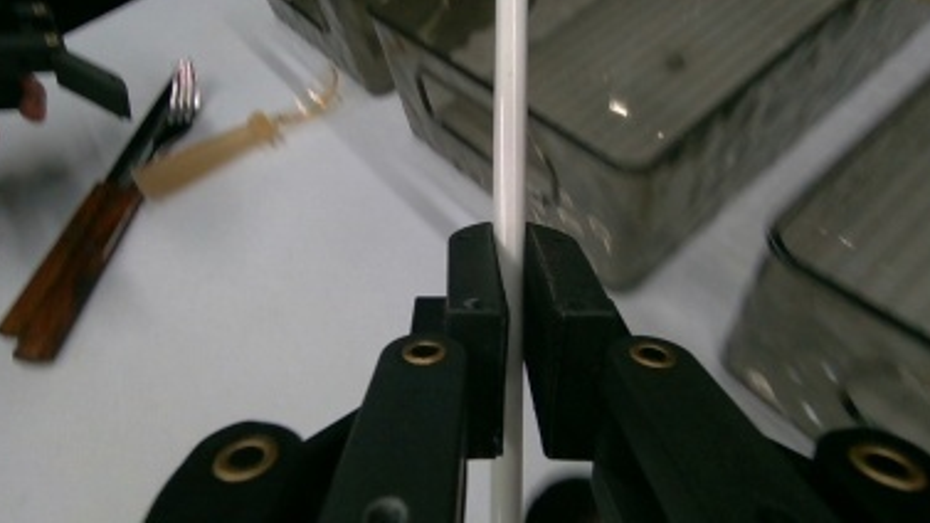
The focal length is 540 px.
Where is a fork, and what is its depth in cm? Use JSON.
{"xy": [40, 317], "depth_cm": 25.4}
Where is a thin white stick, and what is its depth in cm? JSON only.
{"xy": [506, 149], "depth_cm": 8.9}
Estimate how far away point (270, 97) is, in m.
0.342
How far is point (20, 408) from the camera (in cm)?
24.0
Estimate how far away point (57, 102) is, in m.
0.390
